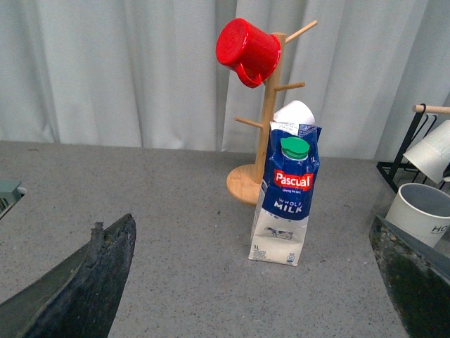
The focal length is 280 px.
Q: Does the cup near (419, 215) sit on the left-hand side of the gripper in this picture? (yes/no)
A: No
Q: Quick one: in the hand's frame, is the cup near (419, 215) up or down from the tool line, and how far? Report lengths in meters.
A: Down by 0.184 m
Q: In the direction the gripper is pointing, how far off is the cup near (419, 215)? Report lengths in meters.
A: About 0.237 m
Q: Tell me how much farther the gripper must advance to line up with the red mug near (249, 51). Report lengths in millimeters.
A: About 329 mm
